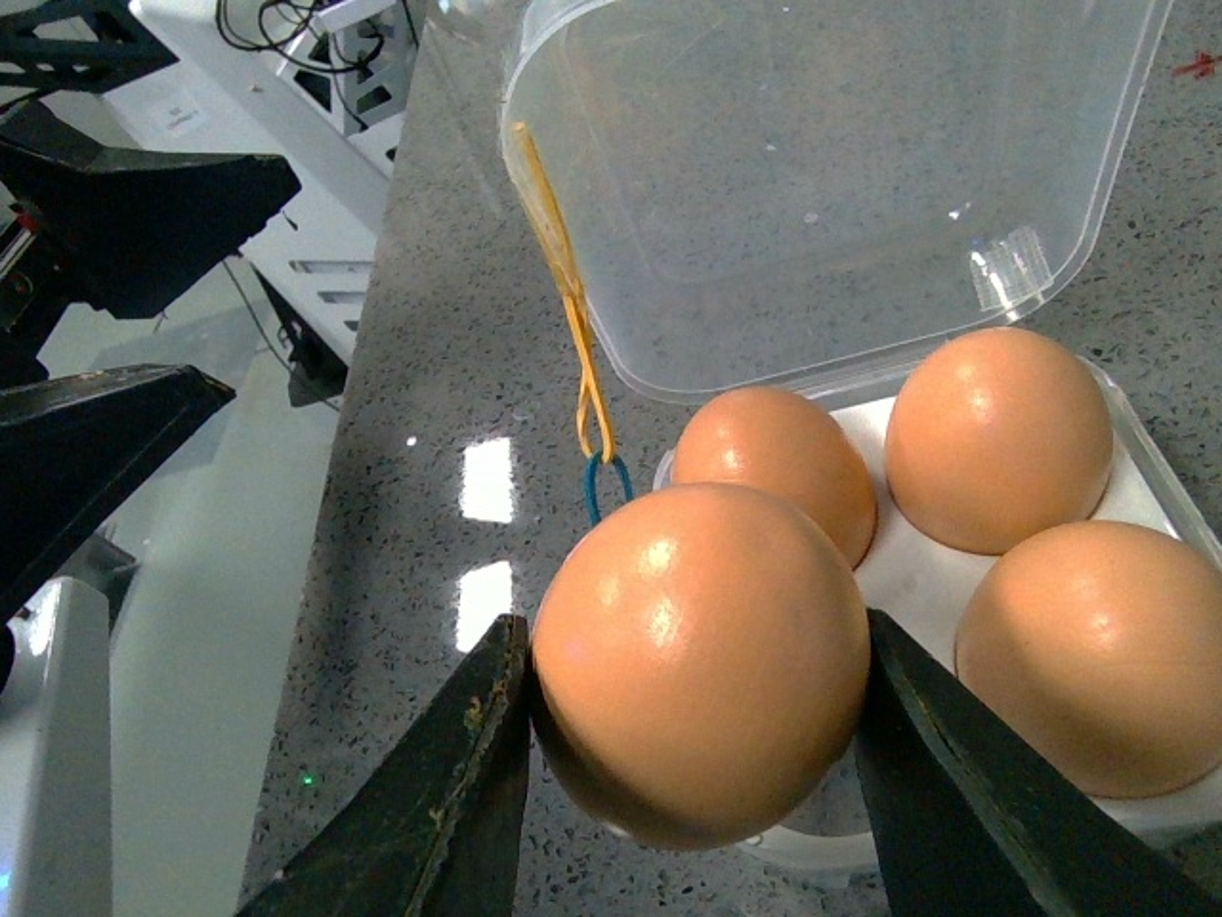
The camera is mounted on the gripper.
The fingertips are 8.5 centimetres off the countertop.
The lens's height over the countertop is 17.6 centimetres.
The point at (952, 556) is 3.0 centimetres above the countertop.
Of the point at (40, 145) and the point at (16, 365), the point at (16, 365) is lower.
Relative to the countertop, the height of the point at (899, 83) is 10.1 centimetres.
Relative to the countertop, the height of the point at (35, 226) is 10.8 centimetres.
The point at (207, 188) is 9.9 centimetres above the countertop.
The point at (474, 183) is 0.0 centimetres above the countertop.
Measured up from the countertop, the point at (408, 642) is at 0.0 centimetres.
